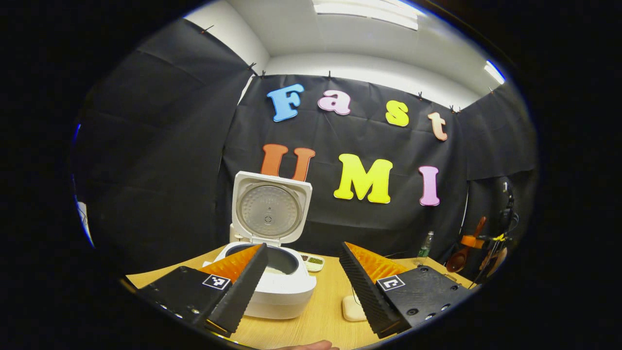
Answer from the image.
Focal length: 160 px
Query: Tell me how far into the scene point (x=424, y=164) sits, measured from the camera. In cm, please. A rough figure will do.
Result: 83
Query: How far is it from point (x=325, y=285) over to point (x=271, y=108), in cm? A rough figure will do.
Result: 116
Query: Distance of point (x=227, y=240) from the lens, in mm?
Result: 816
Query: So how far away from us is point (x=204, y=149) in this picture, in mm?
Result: 724
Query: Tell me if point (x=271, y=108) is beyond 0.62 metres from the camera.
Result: Yes.
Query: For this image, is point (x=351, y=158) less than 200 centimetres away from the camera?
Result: Yes.
